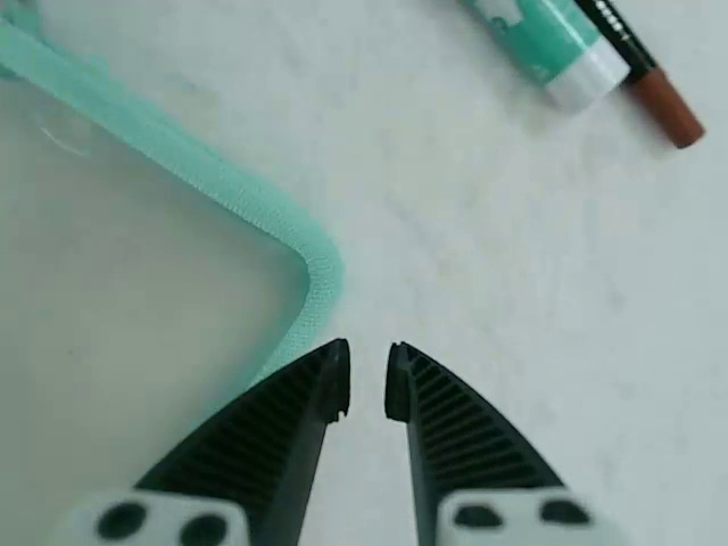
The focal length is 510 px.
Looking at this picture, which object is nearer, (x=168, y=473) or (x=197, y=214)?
(x=168, y=473)

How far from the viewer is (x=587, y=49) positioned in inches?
5.66

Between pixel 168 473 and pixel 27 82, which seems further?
pixel 27 82

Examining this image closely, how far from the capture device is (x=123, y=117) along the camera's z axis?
0.525ft

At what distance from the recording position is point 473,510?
7.5 cm

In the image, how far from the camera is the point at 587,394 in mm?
183

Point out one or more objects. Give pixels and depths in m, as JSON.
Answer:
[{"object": "green glue stick", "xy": [547, 41], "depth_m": 0.145}, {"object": "brown-tipped pencil", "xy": [648, 79], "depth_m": 0.154}]

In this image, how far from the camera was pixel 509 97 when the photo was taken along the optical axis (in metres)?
0.165

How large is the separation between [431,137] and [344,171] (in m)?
0.031

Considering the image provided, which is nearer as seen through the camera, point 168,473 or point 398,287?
point 168,473

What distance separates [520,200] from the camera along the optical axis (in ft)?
0.560

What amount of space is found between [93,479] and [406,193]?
6.05 inches

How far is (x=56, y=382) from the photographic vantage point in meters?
0.182

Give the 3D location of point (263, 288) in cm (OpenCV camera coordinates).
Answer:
(-3.8, 0.5, 17.6)

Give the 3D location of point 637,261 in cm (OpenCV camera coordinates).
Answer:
(8.8, -0.4, 17.4)

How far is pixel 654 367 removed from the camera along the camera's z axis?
180 millimetres

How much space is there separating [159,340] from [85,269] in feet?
0.113

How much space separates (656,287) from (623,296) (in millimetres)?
11
